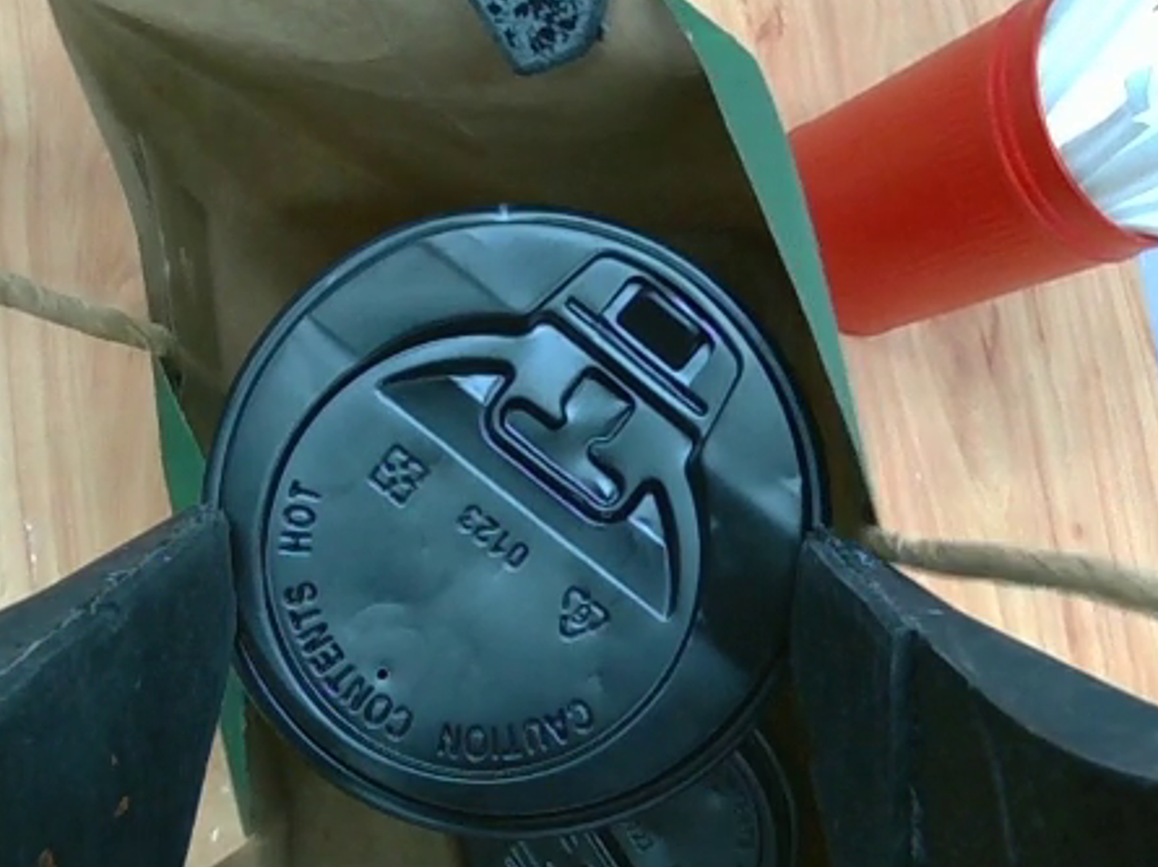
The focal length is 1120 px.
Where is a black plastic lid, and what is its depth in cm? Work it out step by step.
Position in the image: (516, 490)
Endpoints: (467, 216), (576, 828)
Span in pixels = sqrt((576 - 467)^2 + (828 - 216)^2) = 622 px
Actual span: about 8.1 cm
Depth = focal length * actual span / span in pixels = 1120 * 8.1 / 622 = 14.6 cm
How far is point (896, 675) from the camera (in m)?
0.10
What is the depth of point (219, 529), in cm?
14.0
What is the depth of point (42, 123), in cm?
37.2
